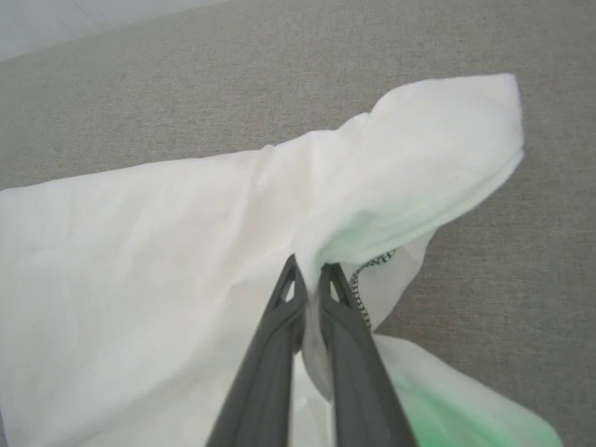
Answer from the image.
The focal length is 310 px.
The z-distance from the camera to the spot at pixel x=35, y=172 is 0.29 meters.
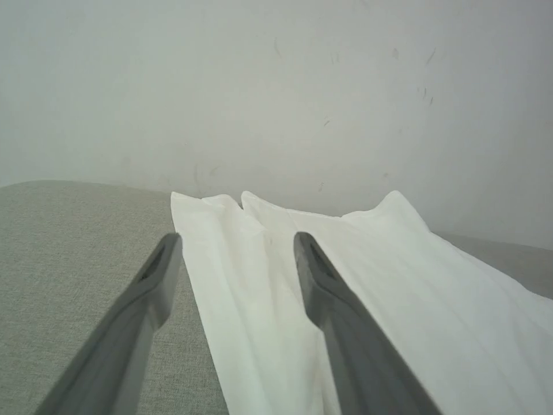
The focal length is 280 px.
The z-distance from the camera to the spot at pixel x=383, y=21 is 0.45 meters.
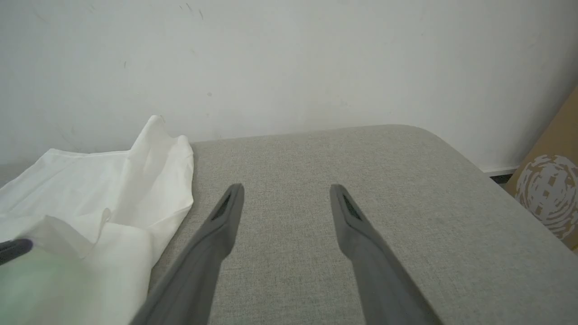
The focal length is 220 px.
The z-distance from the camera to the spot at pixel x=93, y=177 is 0.34 meters.
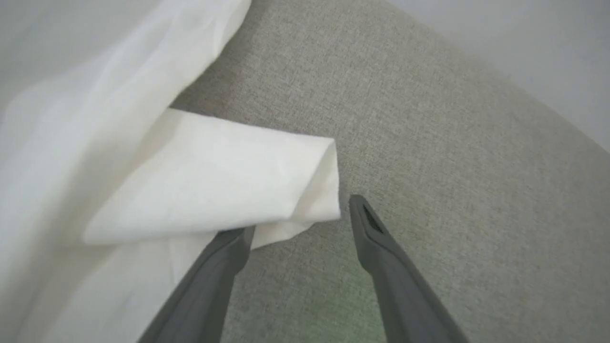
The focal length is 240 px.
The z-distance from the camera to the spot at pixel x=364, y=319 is 0.11 meters.
